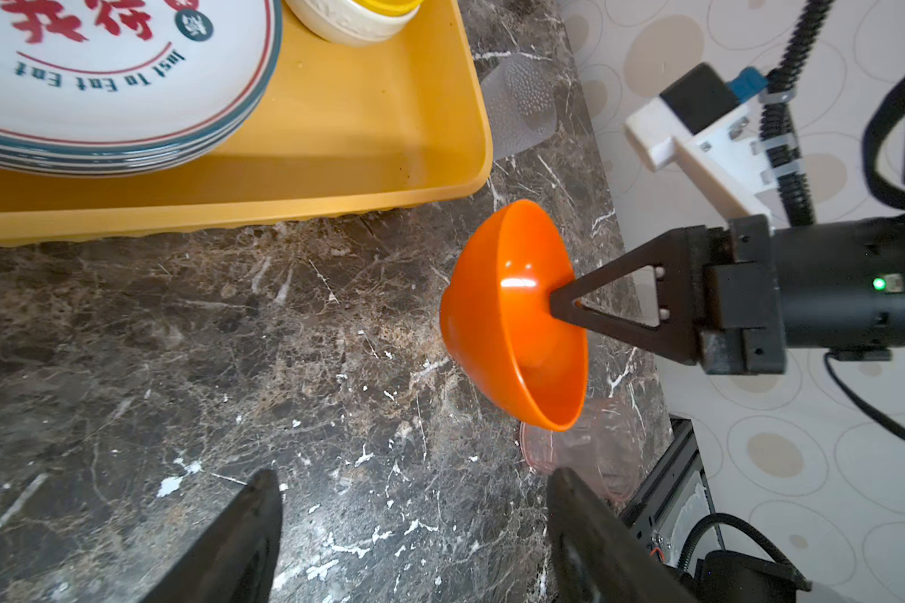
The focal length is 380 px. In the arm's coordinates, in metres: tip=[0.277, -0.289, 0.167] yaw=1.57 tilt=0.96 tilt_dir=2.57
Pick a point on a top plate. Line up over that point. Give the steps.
Top plate: pixel (86, 43)
Spot straight below the gripper: (234, 443)
Error right in the picture ≈ -0.095 m
Error up in the picture ≈ 0.172 m
Picture right, in the arm's axes = (cos(yaw), sin(yaw)) = (cos(1.57), sin(1.57)) = (0.001, 1.000)
Picture up, in the arm's axes = (-sin(yaw), cos(yaw)) = (-1.000, 0.001)
Move = error right · picture right + error up · picture up = -0.095 · (0.001, 1.000) + 0.172 · (-1.000, 0.001) = (-0.172, -0.095) m
New position = tip + move = (0.277, -0.289) + (-0.172, -0.095) = (0.105, -0.384) m
Length of the move = √((-0.172)² + (-0.095)²) = 0.196 m
Already lined up (within 0.02 m)? 0.196 ≥ 0.02, so no
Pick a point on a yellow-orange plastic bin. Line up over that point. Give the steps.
Yellow-orange plastic bin: pixel (367, 131)
Spot straight below the gripper: (234, 443)
Error right in the picture ≈ 0.072 m
Error up in the picture ≈ 0.215 m
Picture right, in the arm's axes = (cos(yaw), sin(yaw)) = (cos(1.57), sin(1.57)) = (0.001, 1.000)
Picture up, in the arm's axes = (-sin(yaw), cos(yaw)) = (-1.000, 0.001)
Move = error right · picture right + error up · picture up = 0.072 · (0.001, 1.000) + 0.215 · (-1.000, 0.001) = (-0.215, 0.072) m
New position = tip + move = (0.277, -0.289) + (-0.215, 0.072) = (0.062, -0.217) m
Length of the move = √((-0.215)² + 0.072²) = 0.227 m
Already lined up (within 0.02 m)? 0.227 ≥ 0.02, so no
